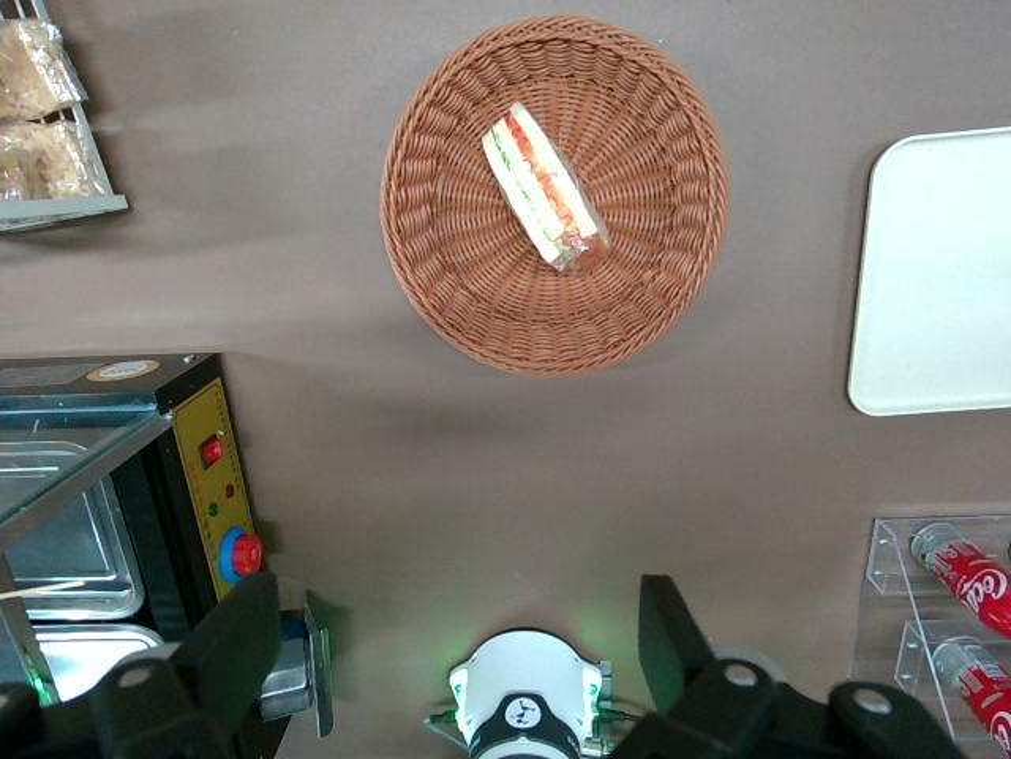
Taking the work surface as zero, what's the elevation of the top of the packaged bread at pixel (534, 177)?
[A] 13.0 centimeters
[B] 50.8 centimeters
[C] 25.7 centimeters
A

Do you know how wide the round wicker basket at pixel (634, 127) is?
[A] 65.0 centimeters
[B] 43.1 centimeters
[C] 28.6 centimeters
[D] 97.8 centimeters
C

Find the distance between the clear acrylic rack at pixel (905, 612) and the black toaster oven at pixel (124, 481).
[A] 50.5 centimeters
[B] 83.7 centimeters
B

